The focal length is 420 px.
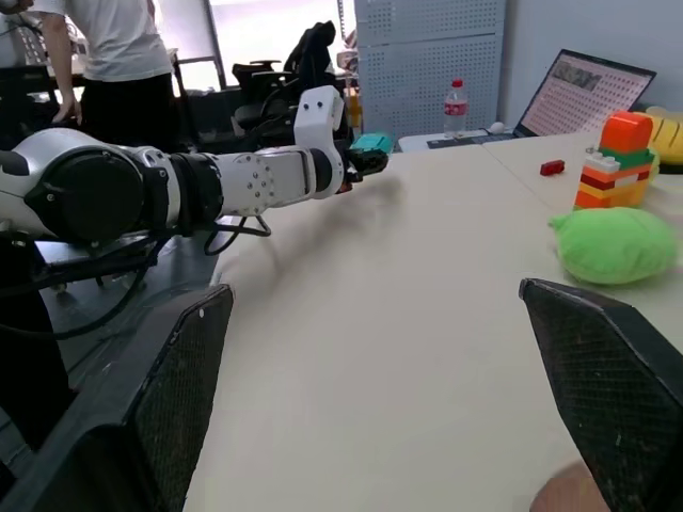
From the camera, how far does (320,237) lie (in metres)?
0.491

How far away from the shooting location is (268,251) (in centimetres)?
47.5

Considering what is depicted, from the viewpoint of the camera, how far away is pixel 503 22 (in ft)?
4.360

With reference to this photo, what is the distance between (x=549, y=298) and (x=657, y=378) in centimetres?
3.2

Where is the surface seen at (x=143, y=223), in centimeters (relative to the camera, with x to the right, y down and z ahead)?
(-14.9, -2.2, 31.7)

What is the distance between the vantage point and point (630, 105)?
80.6cm

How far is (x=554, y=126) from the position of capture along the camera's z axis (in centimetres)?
98.9

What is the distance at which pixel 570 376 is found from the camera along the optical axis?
3.24 inches

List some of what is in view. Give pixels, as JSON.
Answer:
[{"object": "person", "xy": [108, 53]}]

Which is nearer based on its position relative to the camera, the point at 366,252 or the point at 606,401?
the point at 606,401

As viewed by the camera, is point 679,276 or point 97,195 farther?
point 679,276

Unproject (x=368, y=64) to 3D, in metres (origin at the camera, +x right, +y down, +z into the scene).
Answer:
(0.104, -0.636, 1.404)

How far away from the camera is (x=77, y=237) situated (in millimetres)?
275

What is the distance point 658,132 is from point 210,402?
675 mm

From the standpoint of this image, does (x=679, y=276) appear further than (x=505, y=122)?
No

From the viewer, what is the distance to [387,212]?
0.525 meters

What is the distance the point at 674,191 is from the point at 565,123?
0.527 m

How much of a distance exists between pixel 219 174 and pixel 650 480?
35.3 cm
